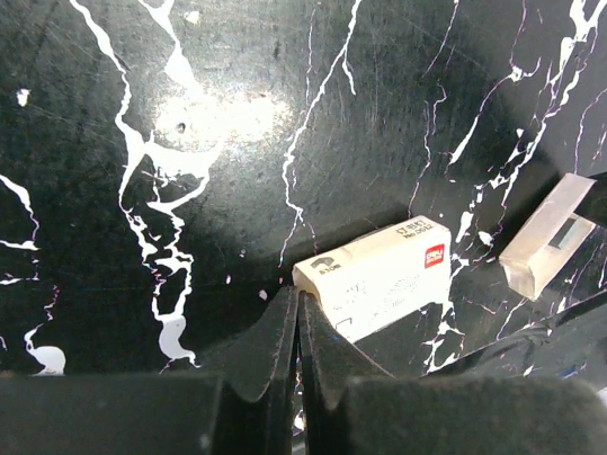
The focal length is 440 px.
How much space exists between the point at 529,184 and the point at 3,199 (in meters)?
0.20

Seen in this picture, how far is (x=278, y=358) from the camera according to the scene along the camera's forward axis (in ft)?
0.28

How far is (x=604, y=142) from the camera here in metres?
0.21

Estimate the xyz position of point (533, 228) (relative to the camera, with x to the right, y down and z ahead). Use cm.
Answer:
(10.4, 0.0, 19.8)

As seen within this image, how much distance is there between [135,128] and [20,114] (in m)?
0.02

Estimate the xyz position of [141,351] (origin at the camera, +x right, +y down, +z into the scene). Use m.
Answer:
(-0.049, 0.037, 0.130)

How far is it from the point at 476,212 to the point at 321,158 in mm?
87

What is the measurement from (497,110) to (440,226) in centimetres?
5.1

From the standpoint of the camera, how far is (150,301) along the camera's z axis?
125mm

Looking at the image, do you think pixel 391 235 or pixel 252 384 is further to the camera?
pixel 391 235

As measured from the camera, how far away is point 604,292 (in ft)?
1.01

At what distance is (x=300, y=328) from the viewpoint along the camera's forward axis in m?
0.11

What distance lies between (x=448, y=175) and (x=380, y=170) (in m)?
0.04

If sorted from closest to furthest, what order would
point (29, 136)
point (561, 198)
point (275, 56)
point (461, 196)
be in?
point (29, 136) → point (275, 56) → point (461, 196) → point (561, 198)

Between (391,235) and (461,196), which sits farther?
(461,196)

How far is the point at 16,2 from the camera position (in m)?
0.08

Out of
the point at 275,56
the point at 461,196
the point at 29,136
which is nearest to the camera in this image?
the point at 29,136

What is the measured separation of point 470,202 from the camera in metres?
0.18

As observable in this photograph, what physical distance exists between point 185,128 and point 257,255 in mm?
46

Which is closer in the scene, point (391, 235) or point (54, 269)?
point (54, 269)

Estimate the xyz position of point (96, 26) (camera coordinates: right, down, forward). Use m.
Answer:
(-0.042, -0.041, 0.091)

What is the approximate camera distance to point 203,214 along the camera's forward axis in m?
0.12

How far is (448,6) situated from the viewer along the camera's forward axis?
13.3cm
